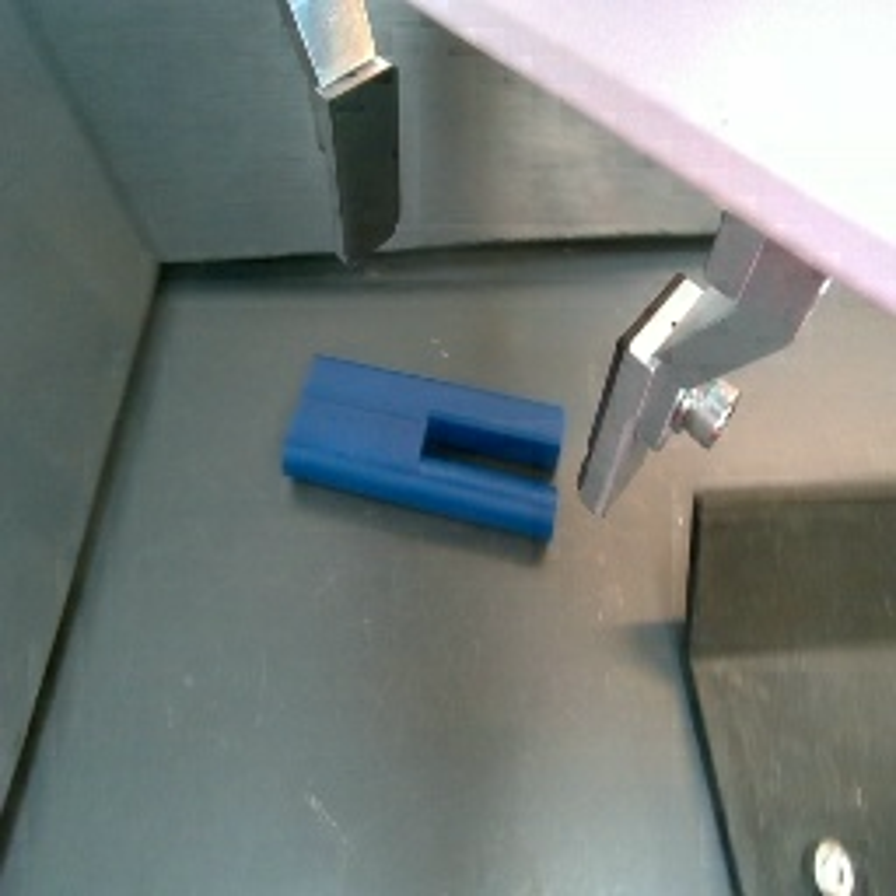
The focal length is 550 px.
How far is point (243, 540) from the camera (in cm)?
20.0
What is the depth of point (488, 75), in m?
0.243
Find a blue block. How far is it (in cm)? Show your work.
Pixel: (435, 446)
Endpoints: (295, 413), (547, 471)
Size in the image = sqrt((547 - 295)^2 + (471 - 413)^2) = 259 px
Actual size ≈ 9.7 cm
Depth = focal length * actual size / size in the image = 550 * 9.7 / 259 = 20.6 cm
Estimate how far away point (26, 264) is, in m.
0.204
